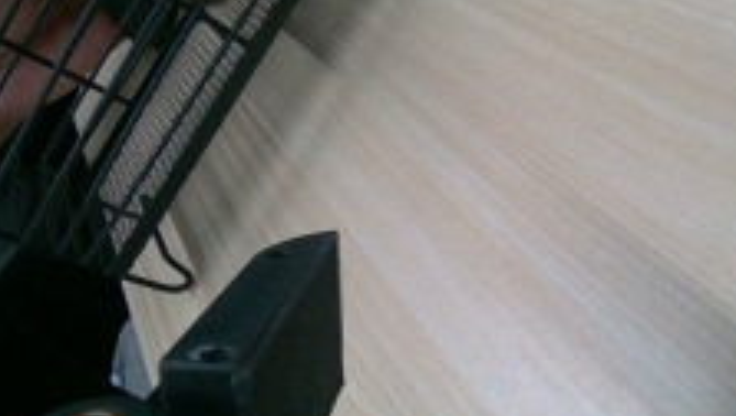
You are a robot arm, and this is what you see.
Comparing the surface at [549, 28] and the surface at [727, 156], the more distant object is the surface at [549, 28].
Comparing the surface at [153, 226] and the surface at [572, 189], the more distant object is the surface at [153, 226].
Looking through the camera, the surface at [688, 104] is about 151 millimetres away.
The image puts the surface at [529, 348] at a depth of 161 millimetres.
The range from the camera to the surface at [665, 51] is 161 millimetres.
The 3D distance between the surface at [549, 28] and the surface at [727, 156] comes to 71 millimetres.
